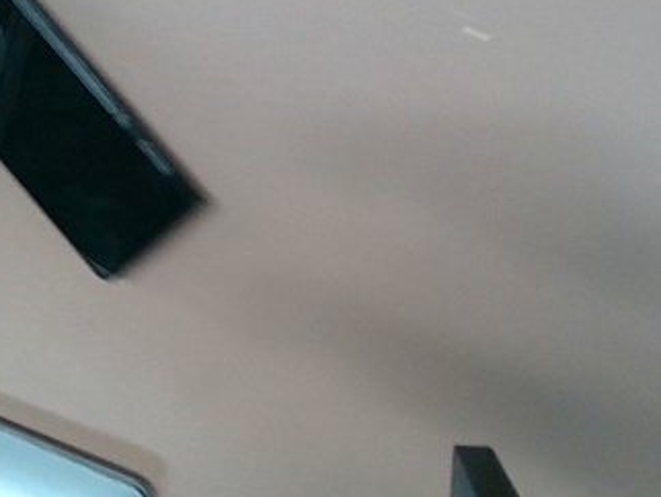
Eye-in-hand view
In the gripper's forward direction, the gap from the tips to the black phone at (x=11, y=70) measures 9.8in.
